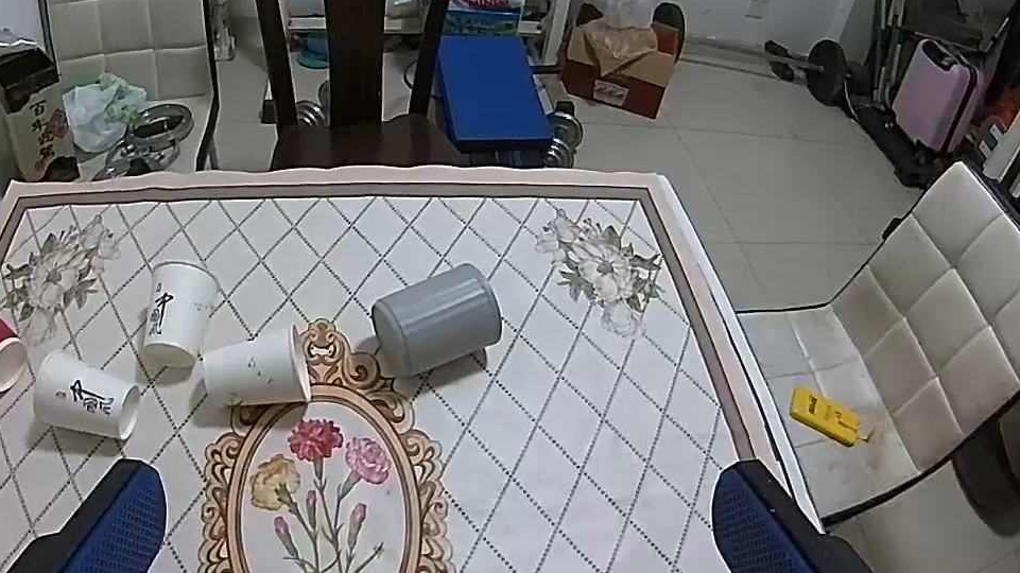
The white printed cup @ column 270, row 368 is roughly 5.8cm across.
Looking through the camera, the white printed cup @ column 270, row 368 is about 55.8cm away.
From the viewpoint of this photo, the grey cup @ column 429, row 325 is 59.3cm away.
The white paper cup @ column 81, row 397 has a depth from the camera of 51.7cm.
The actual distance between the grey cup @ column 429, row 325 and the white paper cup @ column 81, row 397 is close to 32.8cm.
